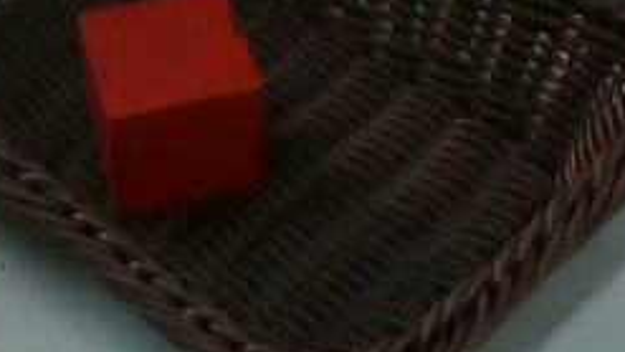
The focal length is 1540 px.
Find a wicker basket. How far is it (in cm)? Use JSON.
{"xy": [474, 97], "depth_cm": 53.3}
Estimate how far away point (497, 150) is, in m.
0.522
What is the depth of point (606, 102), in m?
0.497
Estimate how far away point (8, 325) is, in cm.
49.3
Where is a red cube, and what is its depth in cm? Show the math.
Pixel: (175, 79)
Edge pixels: (94, 116), (260, 82)
Size in the image = √((260 - 94)² + (116 - 82)²) = 169 px
Physical size ≈ 5.2 cm
Depth = focal length · physical size / size in the image = 1540 · 5.2 / 169 = 47.4 cm
